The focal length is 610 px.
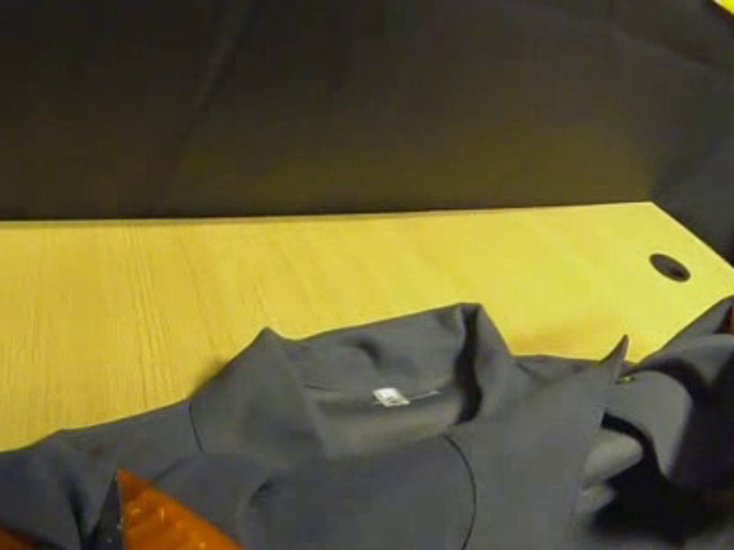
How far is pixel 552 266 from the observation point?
1.684 ft

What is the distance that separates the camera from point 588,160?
57.5cm

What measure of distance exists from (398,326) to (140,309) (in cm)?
16.2

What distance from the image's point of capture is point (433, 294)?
1.418ft

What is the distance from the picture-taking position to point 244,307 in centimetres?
37.5

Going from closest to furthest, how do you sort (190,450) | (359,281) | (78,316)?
(190,450)
(78,316)
(359,281)

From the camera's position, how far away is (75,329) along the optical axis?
314 mm

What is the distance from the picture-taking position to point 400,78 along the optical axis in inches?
15.40

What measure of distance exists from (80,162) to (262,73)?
5.47 inches

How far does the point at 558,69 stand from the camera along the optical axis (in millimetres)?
452

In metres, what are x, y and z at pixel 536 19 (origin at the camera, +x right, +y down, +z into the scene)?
(0.147, -0.199, 0.402)

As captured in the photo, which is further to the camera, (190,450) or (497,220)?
(497,220)

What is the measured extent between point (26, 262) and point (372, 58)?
0.912 feet

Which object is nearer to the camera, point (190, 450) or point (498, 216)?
point (190, 450)

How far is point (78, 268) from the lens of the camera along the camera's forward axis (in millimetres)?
356

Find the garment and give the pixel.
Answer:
(387,482)

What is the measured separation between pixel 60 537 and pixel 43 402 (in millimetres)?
194

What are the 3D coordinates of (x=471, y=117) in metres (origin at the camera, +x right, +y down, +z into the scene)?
(0.090, -0.132, 0.455)
